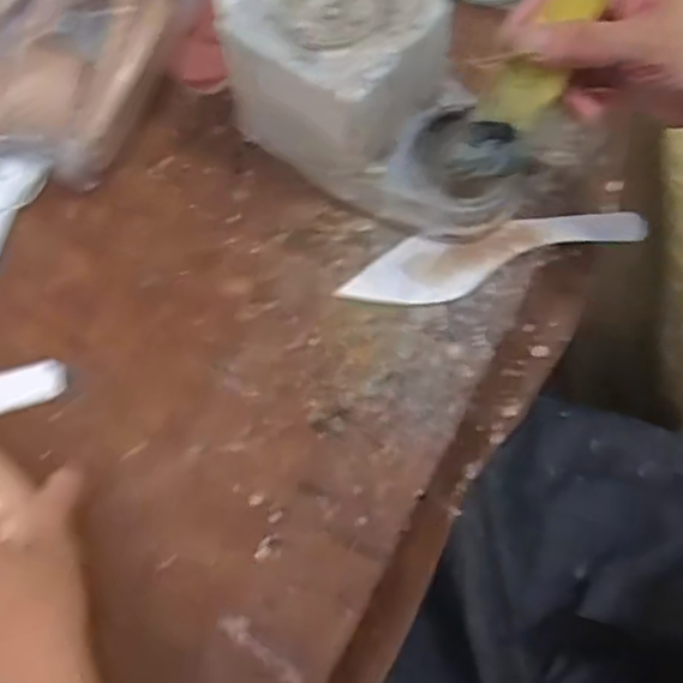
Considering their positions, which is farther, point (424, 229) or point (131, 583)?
point (424, 229)

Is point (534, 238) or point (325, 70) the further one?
point (534, 238)

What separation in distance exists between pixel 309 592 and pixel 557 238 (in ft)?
0.866

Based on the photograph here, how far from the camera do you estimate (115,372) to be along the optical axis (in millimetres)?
485

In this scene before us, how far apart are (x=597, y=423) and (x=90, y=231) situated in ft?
1.335

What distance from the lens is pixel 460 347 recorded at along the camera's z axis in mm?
481

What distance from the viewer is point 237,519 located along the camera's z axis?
0.456 metres

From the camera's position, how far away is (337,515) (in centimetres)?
45.4

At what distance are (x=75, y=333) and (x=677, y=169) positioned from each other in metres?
0.464

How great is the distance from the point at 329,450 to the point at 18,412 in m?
0.198

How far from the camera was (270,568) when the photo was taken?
0.449 meters

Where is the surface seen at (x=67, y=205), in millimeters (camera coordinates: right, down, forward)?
(-199, -100, 517)

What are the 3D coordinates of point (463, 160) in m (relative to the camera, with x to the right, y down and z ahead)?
(0.061, -0.094, 0.371)

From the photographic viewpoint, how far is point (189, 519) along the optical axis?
45.7 cm

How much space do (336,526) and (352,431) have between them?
5.3 cm

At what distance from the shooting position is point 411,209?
1.587 ft

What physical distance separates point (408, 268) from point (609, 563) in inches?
9.33

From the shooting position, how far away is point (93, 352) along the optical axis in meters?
0.489

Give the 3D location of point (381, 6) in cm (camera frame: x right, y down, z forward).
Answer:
(2.4, -20.3, 42.3)

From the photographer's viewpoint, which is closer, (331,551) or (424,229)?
(331,551)

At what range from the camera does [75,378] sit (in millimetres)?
484
